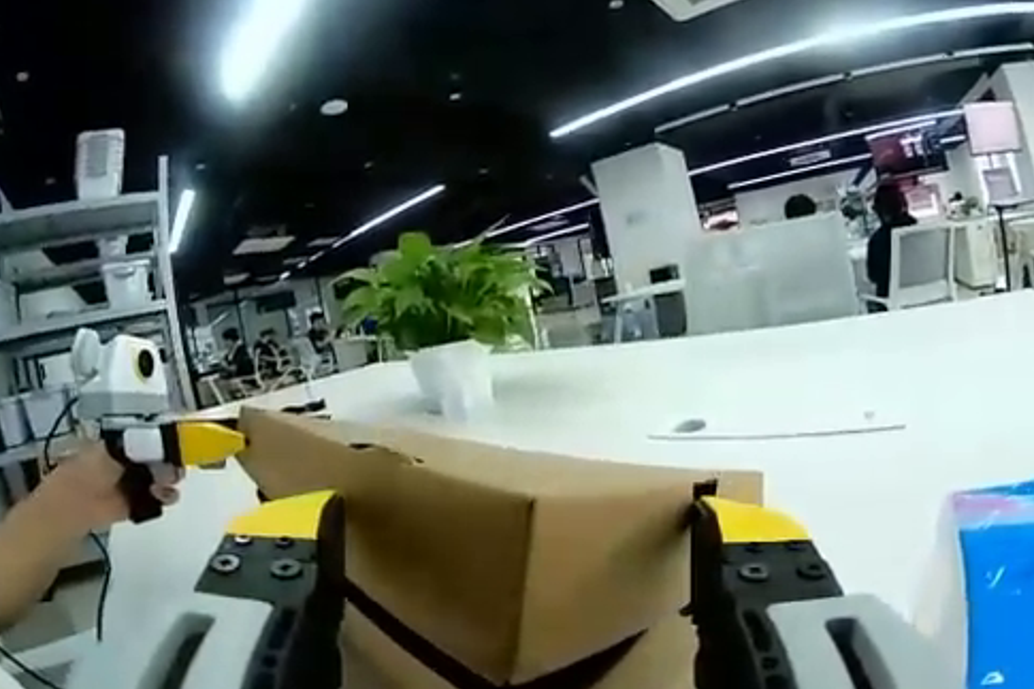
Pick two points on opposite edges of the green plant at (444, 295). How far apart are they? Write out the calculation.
Actual span ≈ 16.8 cm
Edges: (444, 246), (444, 342)
Span in the image = 342 - 246 = 96 px
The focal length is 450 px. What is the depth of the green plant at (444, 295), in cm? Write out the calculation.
Distance = focal length × actual span / span in the image = 450 × 16.8 / 96 = 78.8 cm
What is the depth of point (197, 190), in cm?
358.8
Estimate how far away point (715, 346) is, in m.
0.860
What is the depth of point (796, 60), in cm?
324.3
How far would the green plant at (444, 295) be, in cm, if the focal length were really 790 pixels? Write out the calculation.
Distance = focal length × actual span / span in the image = 790 × 16.8 / 96 = 138.2 cm
